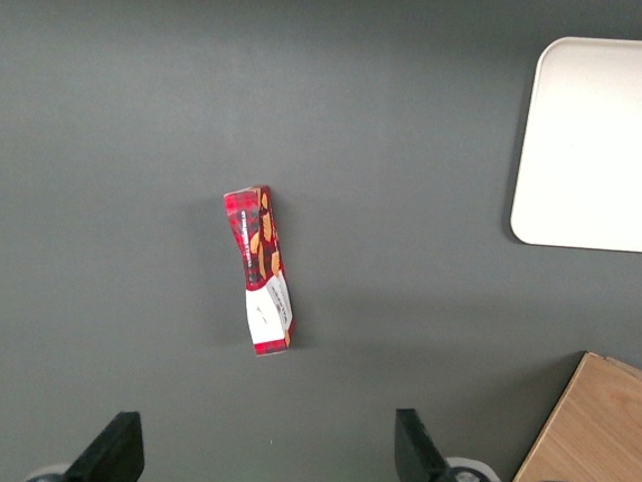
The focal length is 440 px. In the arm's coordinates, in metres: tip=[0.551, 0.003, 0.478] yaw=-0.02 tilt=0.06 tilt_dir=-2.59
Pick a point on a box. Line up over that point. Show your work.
Box: pixel (261, 268)
Going straight down, the gripper lands at: (303, 245)
Gap right in the picture ~ -0.051 m
Gap up in the picture ~ -0.018 m
Picture right, in the arm's axes = (cos(yaw), sin(yaw)) = (cos(-0.02), sin(-0.02)) = (1.000, -0.020)
Picture up, in the arm's axes = (-sin(yaw), cos(yaw)) = (0.020, 1.000)
Move = gap right * picture right + gap up * picture up = -0.051 * (1.000, -0.020) + (-0.018) * (0.020, 1.000) = (-0.051, -0.017) m
Target = tip + move = (0.551, 0.003) + (-0.051, -0.017) = (0.500, -0.014) m
Distance to move = sqrt((-0.051)**2 + (-0.017)**2) = 0.054 m
Lined up before the move (within 0.02 m)? 0.054 >= 0.02, so no
